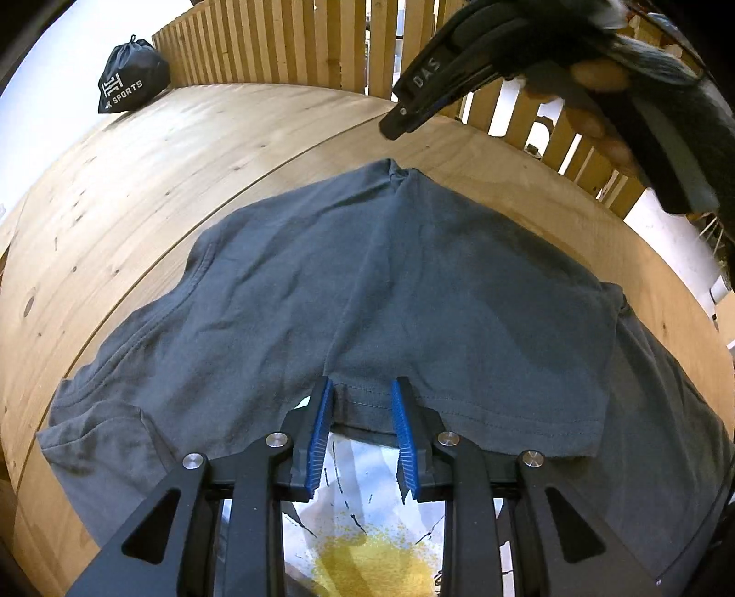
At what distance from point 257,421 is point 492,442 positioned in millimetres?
114

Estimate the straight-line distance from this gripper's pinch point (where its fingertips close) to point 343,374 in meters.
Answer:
0.010

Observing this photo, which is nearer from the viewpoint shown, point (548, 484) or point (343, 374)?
point (548, 484)

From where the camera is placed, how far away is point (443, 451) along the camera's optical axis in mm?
69

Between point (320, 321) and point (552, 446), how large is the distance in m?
0.143

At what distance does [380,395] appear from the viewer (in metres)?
0.129

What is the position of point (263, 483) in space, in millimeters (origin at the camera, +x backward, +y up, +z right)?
(-57, -42, -24)

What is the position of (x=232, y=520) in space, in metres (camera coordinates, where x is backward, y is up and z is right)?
(-0.044, -0.046, -0.028)

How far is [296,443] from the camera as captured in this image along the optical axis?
75 mm

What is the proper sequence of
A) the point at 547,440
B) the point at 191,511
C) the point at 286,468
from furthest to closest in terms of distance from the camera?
the point at 547,440
the point at 286,468
the point at 191,511

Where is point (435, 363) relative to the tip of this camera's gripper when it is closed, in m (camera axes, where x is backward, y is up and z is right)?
(-0.006, 0.009, 0.037)

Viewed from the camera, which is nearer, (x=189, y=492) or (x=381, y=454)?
(x=189, y=492)

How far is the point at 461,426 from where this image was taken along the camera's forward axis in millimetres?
120

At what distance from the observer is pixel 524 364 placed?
0.445ft

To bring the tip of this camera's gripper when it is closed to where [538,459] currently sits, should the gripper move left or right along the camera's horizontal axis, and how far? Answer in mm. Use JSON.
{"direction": "right", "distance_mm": 50}

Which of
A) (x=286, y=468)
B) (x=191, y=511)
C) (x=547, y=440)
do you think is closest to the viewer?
(x=191, y=511)

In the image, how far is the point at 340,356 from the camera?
0.446 ft

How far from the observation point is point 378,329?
0.474 feet

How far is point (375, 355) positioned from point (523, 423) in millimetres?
85

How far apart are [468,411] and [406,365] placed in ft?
0.127

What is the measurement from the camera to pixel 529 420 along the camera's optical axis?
0.119 m

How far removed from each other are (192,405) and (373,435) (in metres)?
0.093

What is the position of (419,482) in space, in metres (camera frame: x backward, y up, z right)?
(-0.062, -0.044, 0.015)

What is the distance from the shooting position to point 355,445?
0.118 m

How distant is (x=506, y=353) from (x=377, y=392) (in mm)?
75

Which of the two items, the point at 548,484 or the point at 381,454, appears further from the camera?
the point at 381,454
